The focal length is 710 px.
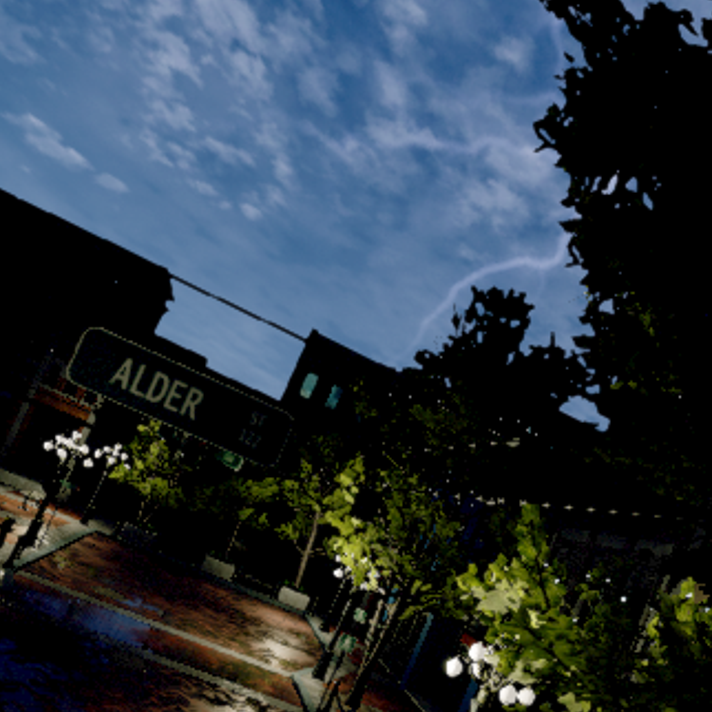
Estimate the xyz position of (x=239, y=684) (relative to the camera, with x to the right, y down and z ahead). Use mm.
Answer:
(-2737, 7689, 15448)

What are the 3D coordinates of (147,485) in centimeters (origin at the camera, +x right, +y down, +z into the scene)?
(-886, 557, 2938)

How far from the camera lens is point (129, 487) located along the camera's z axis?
36964 millimetres

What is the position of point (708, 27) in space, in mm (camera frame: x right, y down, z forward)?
(2642, -2383, 5880)

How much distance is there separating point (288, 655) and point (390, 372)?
22.3 metres

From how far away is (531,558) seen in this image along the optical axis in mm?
7285

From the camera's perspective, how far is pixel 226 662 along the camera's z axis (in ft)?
55.5

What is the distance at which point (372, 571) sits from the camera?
1862 centimetres

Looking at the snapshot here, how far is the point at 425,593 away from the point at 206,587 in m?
12.9

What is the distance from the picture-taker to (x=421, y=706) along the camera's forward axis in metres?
20.3

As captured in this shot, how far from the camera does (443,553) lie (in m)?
16.5

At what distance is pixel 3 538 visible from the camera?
59.9 ft

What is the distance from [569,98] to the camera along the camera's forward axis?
7.23 meters

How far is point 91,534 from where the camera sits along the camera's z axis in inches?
1112
